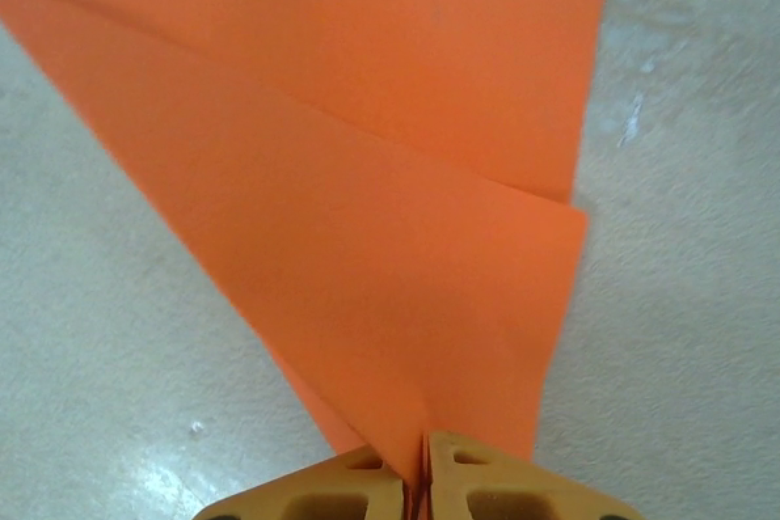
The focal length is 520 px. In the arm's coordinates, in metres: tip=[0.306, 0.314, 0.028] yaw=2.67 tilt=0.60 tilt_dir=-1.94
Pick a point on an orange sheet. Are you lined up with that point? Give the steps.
Orange sheet: at (350, 134)
Going straight down, the gripper lands at: (425, 441)
Gap right in the image ~ -0.018 m
Gap up in the image ~ 0.067 m
Image right, in the arm's axes = (cos(yaw), sin(yaw)) = (cos(2.67), sin(2.67)) = (-0.891, 0.454)
Image up, in the arm's axes = (-sin(yaw), cos(yaw)) = (-0.454, -0.891)
Move = gap right * image right + gap up * image up = -0.018 * (-0.891, 0.454) + 0.067 * (-0.454, -0.891) = (-0.014, -0.068) m
Target = tip + move = (0.306, 0.314) + (-0.014, -0.068) = (0.292, 0.246) m
Length of the move = sqrt((-0.014)**2 + (-0.068)**2) = 0.069 m
Lined up (within 0.02 m)? 0.069 >= 0.02, so no
